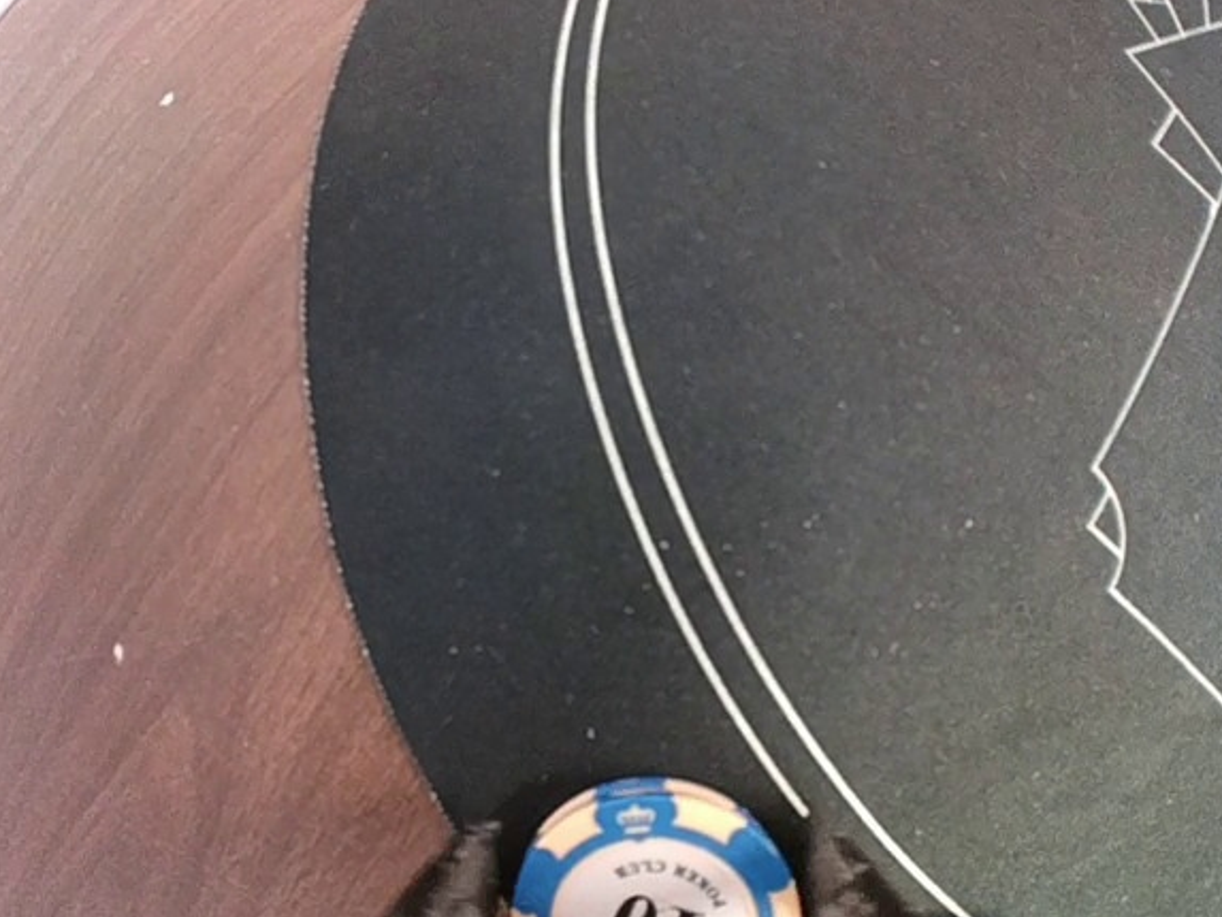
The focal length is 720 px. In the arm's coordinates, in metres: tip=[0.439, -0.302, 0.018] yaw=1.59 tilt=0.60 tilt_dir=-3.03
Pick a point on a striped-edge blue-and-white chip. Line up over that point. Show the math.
Striped-edge blue-and-white chip: at (655, 892)
Going straight down, the gripper lands at: (650, 869)
Gap right in the picture ≈ 0.002 m
Gap up in the picture ≈ -0.001 m
Picture right, in the arm's axes = (cos(yaw), sin(yaw)) = (cos(1.59), sin(1.59)) = (-0.019, 1.000)
Picture up, in the arm's axes = (-sin(yaw), cos(yaw)) = (-1.000, -0.019)
Move = gap right × picture right + gap up × picture up = 0.002 × (-0.019, 1.000) + (-0.001) × (-1.000, -0.019) = (0.001, 0.002) m
New position = tip + move = (0.439, -0.302) + (0.001, 0.002) = (0.440, -0.300) m
Length of the move = √(0.001² + 0.002²) = 0.002 m
Lined up before moving (within 0.02 m)? 0.002 < 0.02, so yes
